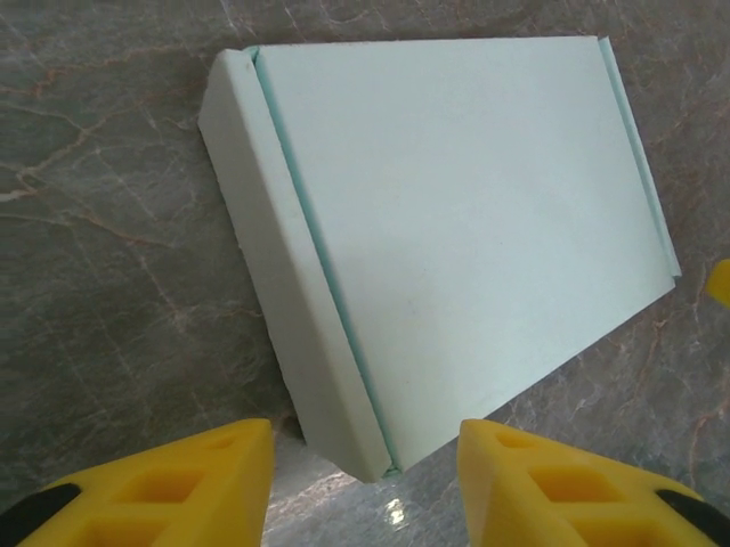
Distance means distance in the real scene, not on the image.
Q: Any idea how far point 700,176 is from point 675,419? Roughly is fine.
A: Around 16 centimeters.
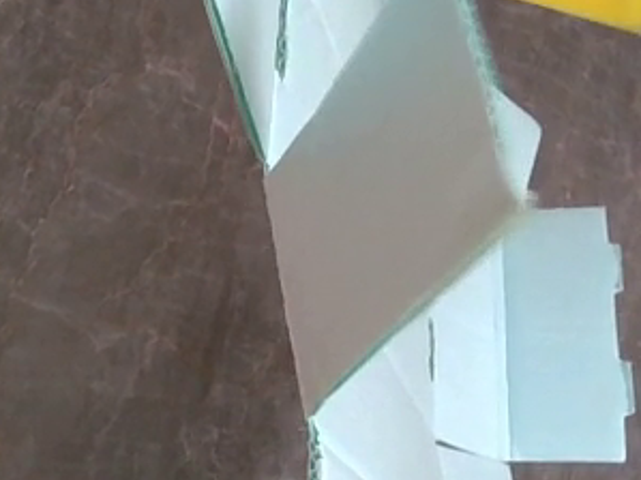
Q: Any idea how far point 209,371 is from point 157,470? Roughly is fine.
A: Around 5 centimeters.
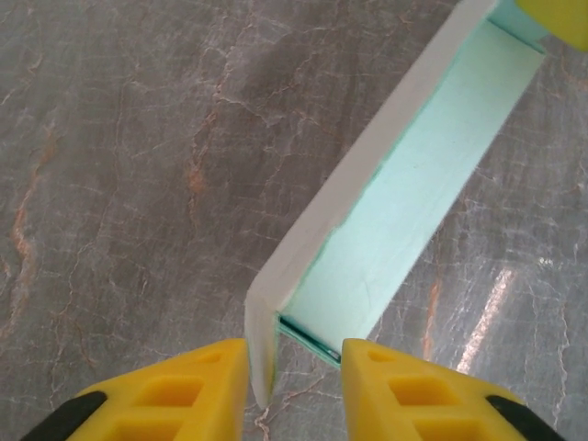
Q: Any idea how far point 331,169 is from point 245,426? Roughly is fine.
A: Around 16 centimeters.
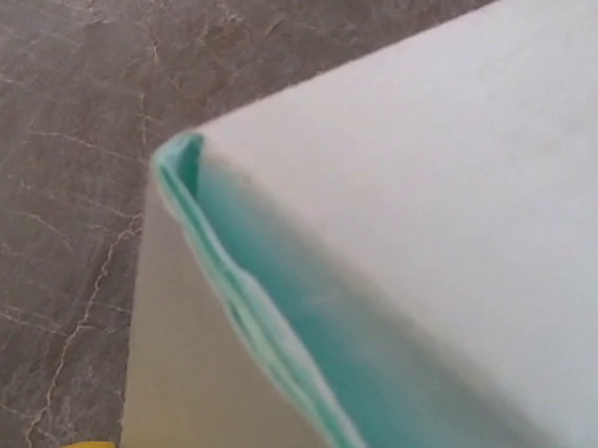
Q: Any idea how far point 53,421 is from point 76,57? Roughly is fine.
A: Around 10 centimeters.
